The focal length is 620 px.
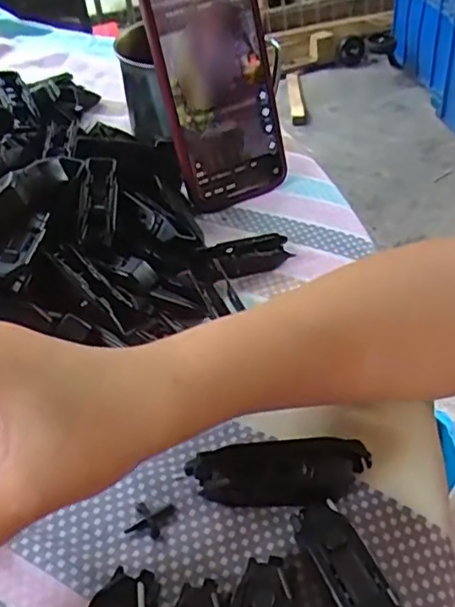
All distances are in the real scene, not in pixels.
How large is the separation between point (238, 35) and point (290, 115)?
73.27 inches

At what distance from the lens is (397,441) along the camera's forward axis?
298mm

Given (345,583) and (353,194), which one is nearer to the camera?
(345,583)

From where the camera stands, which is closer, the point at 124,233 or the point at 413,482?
the point at 413,482

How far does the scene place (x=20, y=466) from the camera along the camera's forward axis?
195 mm

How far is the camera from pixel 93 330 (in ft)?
1.107

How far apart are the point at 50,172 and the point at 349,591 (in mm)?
274

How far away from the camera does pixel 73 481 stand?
20.0 centimetres

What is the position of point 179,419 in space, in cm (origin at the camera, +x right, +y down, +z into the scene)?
(-1.7, 4.2, 22.5)

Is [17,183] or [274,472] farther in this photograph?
[17,183]

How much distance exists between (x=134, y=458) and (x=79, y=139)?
0.902 feet

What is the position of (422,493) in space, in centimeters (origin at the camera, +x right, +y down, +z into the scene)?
(8.6, 8.4, 27.9)

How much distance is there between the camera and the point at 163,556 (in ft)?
0.871

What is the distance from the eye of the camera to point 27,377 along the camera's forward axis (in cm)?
20.3

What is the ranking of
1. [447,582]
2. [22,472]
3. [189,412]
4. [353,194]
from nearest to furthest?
[22,472]
[189,412]
[447,582]
[353,194]

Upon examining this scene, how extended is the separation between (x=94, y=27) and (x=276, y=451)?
2.364 metres

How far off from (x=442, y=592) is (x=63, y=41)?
653mm

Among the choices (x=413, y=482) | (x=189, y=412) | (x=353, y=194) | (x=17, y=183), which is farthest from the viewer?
(x=353, y=194)

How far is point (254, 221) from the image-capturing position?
0.431m

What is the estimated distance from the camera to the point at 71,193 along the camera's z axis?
1.225 ft

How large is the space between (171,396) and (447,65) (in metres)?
1.818

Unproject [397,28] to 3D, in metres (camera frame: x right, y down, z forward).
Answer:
(0.657, -1.069, 2.427)

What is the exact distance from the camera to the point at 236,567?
0.855 feet
